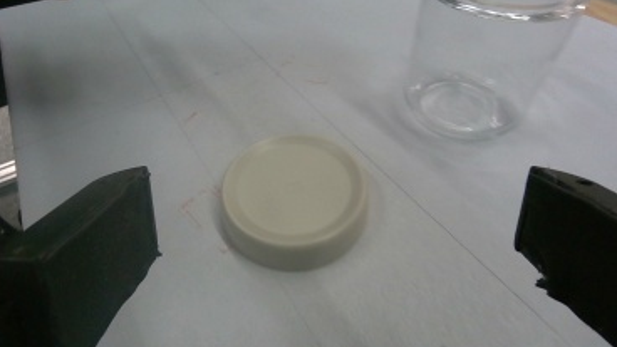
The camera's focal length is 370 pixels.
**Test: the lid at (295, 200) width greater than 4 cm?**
yes

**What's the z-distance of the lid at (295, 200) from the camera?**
approximately 0.202 m

